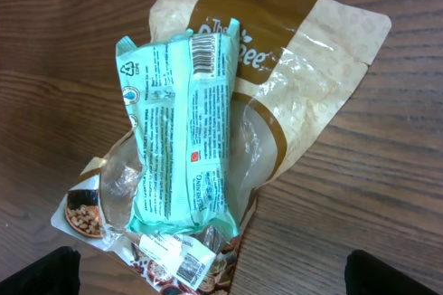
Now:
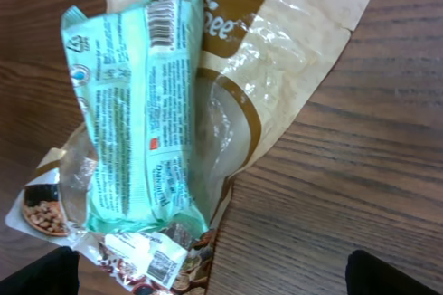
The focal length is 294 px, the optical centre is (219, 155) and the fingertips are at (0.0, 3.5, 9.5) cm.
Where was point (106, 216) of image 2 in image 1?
[147, 219]
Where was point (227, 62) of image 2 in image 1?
[258, 88]
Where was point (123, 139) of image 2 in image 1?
[167, 152]
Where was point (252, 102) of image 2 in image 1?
[280, 123]
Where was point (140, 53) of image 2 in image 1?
[184, 78]
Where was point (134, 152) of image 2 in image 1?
[176, 163]
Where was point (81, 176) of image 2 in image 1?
[121, 183]
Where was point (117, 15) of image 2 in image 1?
[164, 45]
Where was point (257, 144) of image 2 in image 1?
[282, 160]
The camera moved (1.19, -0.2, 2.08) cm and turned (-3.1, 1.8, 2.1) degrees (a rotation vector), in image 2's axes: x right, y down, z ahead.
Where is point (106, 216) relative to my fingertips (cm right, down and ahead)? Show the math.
Match in image 1: (147, 219)
Lens distortion: small
With the camera's turn undone = (147, 219) rotated by (3.1, -1.8, -2.1) degrees = (140, 206)
Parallax in x = 140 - 106 = 34 px
Pixels from centre = 140 - 219 = -79 px
Depth = (focal length * move right - pixels from centre * move ahead) / parallax = (294 * 1.19 - (-79) * 2.08) / 34 = (349.86 - (-164.32)) / 34 = 514.18 / 34 = 15.1 cm
Right of the camera = (x - centre x) * depth / focal length = (106 - 219) * 15.1 / 294 = -5.8 cm
Down from the camera = (y - centre y) * depth / focal length = (216 - 155) * 15.1 / 294 = 3.1 cm
From the fingertips = (right, down, depth) - fingertips = (-5.8, 3.1, 15.1) - (0.0, 3.5, 9.5) = (-5.8, -0.4, 5.6) cm
Between the fingers? no
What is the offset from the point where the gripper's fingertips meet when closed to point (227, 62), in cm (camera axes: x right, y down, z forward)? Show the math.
Match in image 1: (258, 88)
Lens distortion: small
With the camera's turn undone = (258, 88) rotated by (3.1, -1.8, -2.1) degrees = (246, 70)
Parallax in x = 246 - 227 = 19 px
Pixels from centre = 246 - 219 = 27 px
Depth = (focal length * move right - pixels from centre * move ahead) / parallax = (294 * 1.19 - 27 * 2.08) / 19 = (349.86 - 56.16) / 19 = 293.7 / 19 = 15.5 cm
Right of the camera = (x - centre x) * depth / focal length = (227 - 219) * 15.5 / 294 = 0.4 cm
Down from the camera = (y - centre y) * depth / focal length = (62 - 155) * 15.5 / 294 = -4.9 cm
From the fingertips = (right, down, depth) - fingertips = (0.4, -4.9, 15.5) - (0.0, 3.5, 9.5) = (0.4, -8.4, 6.0) cm
Between the fingers? no
